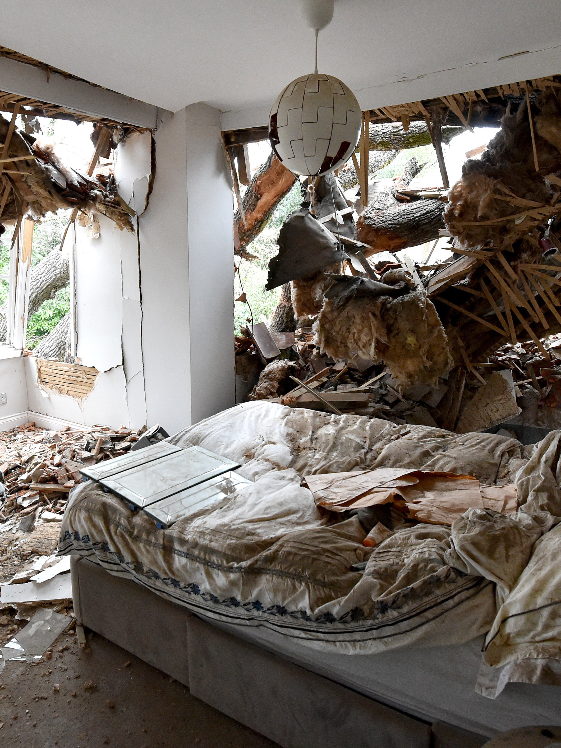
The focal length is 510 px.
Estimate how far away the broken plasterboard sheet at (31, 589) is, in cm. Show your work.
Opposite edges: (0, 594), (71, 585)
True size ≈ 37.0 cm
Apparent size = √((71 − 0)² + (594 − 585)²) = 72 px
Depth = focal length × true size / apparent size = 510 × 37.0 / 72 = 262.1 cm
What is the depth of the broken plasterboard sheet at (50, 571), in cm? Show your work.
Opposite edges: (34, 582), (70, 556)
True size ≈ 23.8 cm
Apparent size = √((70 − 34)² + (582 − 556)²) = 44 px
Depth = focal length × true size / apparent size = 510 × 23.8 / 44 = 275.9 cm
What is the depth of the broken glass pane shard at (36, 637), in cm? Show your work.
Opposite edges: (51, 609), (6, 660)
True size ≈ 31.0 cm
Apparent size = √((51 − 6)² + (660 − 609)²) = 68 px
Depth = focal length × true size / apparent size = 510 × 31.0 / 68 = 232.5 cm
